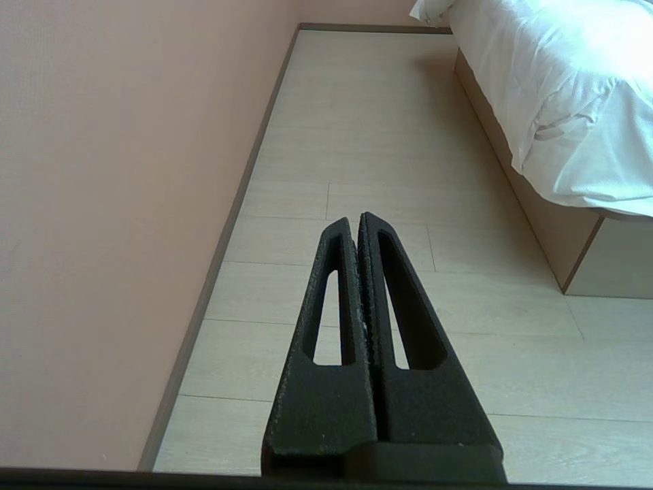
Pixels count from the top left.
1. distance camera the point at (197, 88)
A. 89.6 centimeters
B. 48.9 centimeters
A
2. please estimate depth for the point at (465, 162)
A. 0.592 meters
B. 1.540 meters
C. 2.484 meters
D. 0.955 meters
B
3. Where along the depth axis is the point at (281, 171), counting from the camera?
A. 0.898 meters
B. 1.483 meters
B
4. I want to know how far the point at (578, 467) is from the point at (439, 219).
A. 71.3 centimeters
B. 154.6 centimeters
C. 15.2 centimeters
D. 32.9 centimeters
A
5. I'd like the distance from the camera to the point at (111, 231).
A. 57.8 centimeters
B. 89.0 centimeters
A
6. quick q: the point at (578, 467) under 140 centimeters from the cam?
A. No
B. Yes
B
